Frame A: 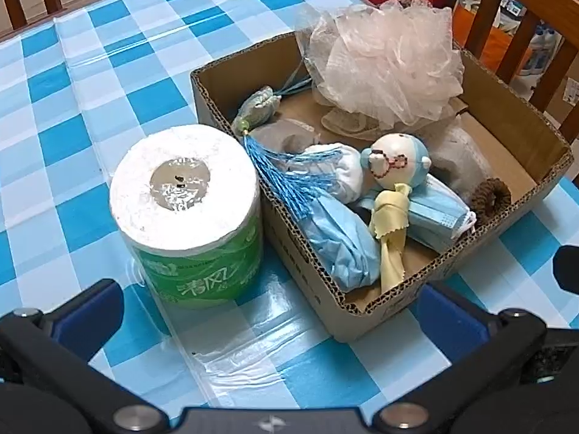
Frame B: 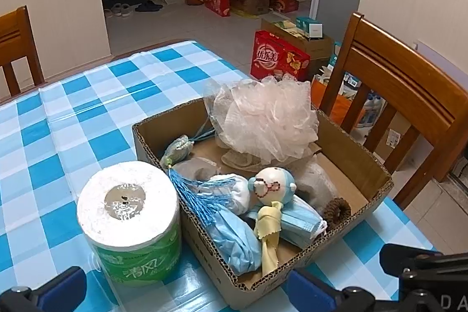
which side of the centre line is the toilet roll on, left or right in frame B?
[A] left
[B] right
A
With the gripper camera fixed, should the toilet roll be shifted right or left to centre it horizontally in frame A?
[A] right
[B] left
A
